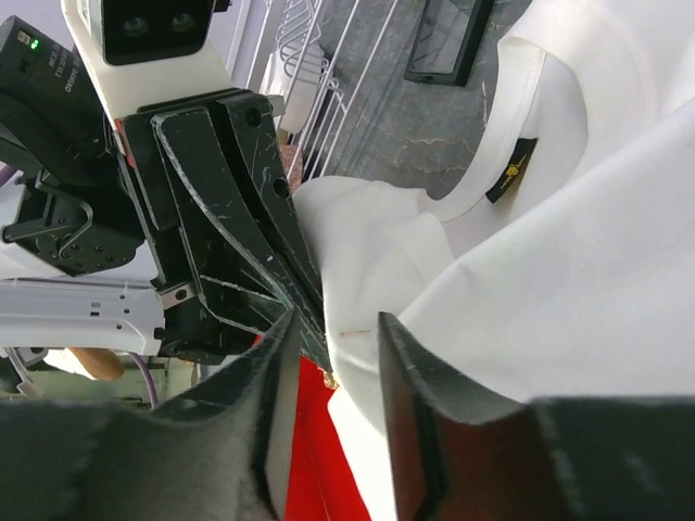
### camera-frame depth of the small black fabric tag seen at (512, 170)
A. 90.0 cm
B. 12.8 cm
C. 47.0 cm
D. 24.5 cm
D

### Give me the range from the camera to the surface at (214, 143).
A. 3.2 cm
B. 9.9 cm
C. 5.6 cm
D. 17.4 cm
D

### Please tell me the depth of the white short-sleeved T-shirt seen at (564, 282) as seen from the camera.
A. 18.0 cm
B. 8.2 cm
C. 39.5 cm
A

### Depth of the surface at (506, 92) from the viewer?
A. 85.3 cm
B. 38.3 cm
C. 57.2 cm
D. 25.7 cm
D

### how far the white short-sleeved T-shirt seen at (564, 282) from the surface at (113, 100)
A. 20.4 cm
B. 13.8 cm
A

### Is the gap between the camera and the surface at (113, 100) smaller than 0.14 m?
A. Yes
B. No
B

